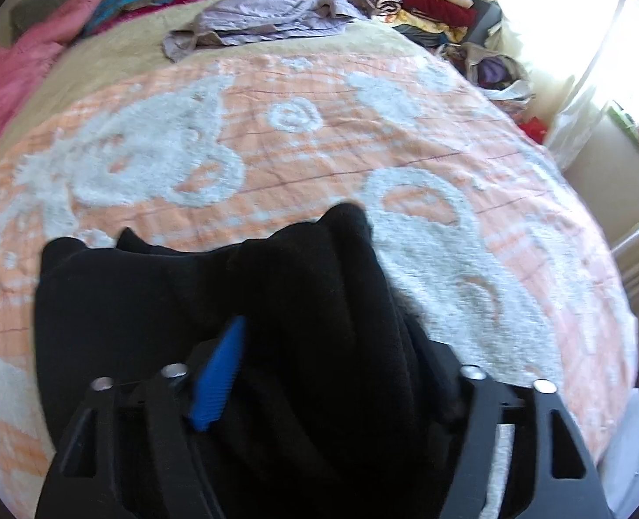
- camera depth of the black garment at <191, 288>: 14 cm
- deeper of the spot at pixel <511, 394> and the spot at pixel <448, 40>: the spot at pixel <448, 40>
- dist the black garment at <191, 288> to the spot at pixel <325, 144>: 18 cm
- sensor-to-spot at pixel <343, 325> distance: 10 cm
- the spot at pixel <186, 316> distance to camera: 13 cm
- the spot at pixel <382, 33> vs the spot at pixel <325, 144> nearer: the spot at pixel <325, 144>
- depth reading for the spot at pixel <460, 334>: 17 cm
